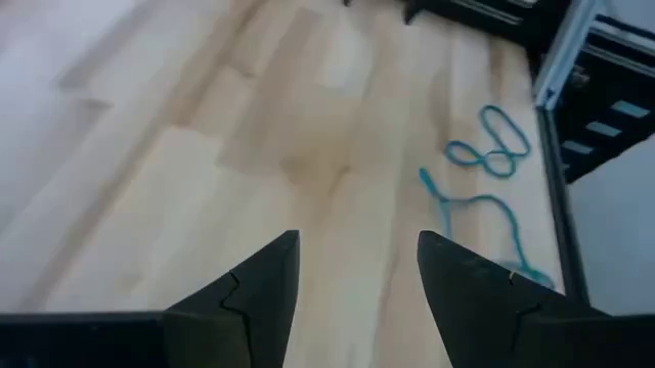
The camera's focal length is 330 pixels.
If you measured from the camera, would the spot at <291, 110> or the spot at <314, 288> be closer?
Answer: The spot at <314, 288>.
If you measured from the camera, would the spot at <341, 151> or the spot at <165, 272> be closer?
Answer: The spot at <165, 272>.
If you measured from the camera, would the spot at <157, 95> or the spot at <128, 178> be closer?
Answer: The spot at <128, 178>.
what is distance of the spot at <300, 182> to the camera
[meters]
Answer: Approx. 0.245m.
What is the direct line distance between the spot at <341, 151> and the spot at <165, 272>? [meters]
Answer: Approx. 0.151m.
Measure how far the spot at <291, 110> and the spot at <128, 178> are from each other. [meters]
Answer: Approx. 0.130m.
